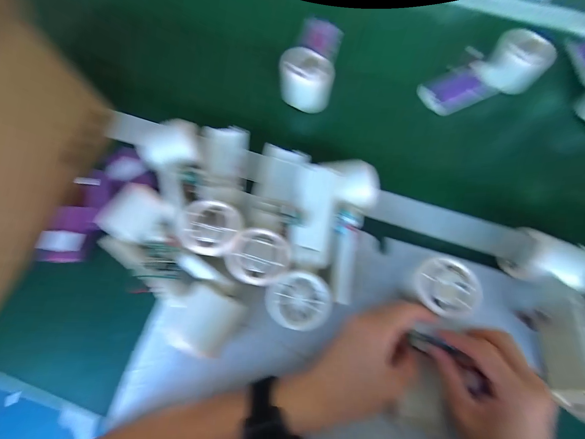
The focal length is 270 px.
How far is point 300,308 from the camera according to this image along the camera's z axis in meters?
0.255

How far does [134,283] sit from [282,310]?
5.59 inches

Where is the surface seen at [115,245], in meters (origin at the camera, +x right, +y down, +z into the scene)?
(-0.185, 0.027, 0.281)

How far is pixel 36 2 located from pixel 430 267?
875 millimetres

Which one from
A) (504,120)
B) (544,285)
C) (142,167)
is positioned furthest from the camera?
(504,120)

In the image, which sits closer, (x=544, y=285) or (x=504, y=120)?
(x=544, y=285)

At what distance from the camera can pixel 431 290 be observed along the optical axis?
0.260 m

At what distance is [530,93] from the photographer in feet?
1.735

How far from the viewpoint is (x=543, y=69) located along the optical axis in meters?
0.374

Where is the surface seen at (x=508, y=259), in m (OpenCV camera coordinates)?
(0.251, 0.047, 0.312)

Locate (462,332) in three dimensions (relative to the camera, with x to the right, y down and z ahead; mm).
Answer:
(152, 101, 241)

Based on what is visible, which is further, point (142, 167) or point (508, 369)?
point (142, 167)

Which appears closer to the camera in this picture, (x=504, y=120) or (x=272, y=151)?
(x=272, y=151)

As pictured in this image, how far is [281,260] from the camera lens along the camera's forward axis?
26.8 cm

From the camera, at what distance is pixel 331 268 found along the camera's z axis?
27.7cm

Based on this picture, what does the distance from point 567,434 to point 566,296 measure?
20.7 centimetres

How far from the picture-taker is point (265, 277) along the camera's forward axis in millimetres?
260

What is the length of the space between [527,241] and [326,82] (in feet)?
1.021

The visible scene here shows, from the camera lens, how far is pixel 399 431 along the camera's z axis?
259mm

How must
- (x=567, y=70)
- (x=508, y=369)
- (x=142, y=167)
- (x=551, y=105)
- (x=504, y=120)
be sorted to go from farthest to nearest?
(x=504, y=120), (x=551, y=105), (x=567, y=70), (x=142, y=167), (x=508, y=369)

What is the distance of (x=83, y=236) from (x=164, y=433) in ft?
0.750

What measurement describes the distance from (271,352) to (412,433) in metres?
0.157

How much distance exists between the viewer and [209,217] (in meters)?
0.273
